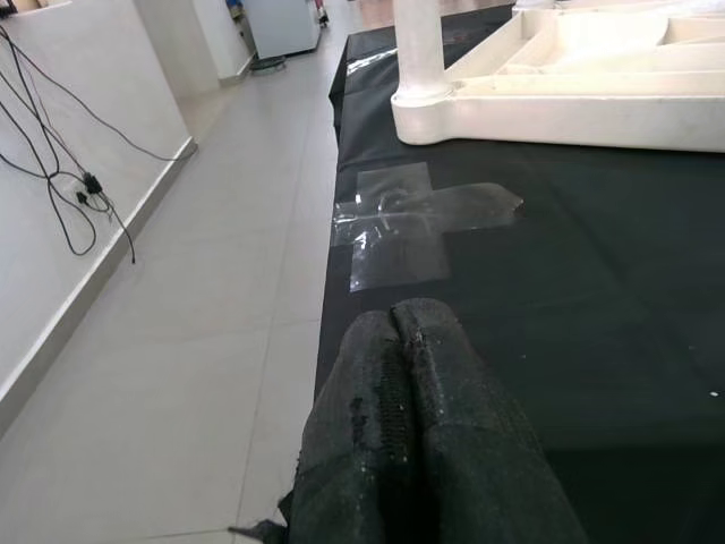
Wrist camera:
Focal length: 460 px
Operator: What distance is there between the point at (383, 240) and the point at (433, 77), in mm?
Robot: Just about 146 mm.
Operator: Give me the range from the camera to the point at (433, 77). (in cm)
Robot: That's 34.8 cm.
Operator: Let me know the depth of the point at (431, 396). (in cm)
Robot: Around 6.6 cm.
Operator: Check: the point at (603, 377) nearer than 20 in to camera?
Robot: Yes
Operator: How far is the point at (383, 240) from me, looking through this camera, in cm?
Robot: 28.9 cm, roughly.
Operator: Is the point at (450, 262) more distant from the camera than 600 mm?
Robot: No
